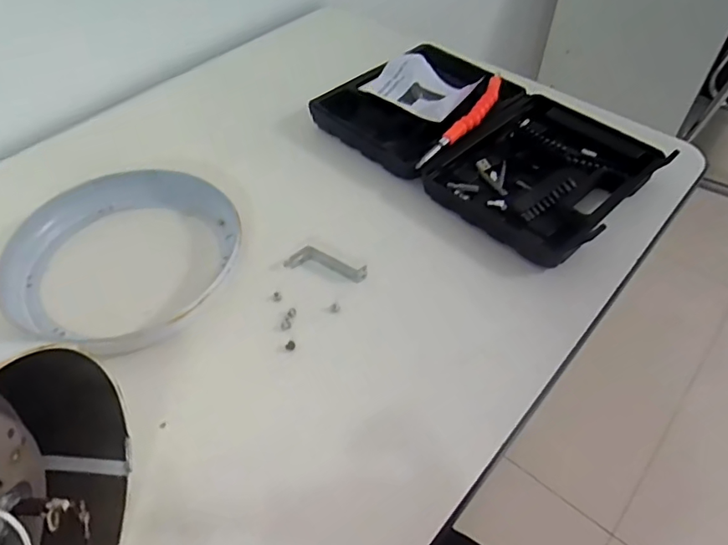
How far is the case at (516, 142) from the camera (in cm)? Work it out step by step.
Edges: (311, 100), (605, 228)
Physical span ≈ 35.3 cm
Span in the image = √((605 − 311)² + (228 − 100)²) = 321 px
Focal length ≈ 550 px
Depth = focal length × physical span ÷ span in the image = 550 × 35.3 ÷ 321 = 60.5 cm
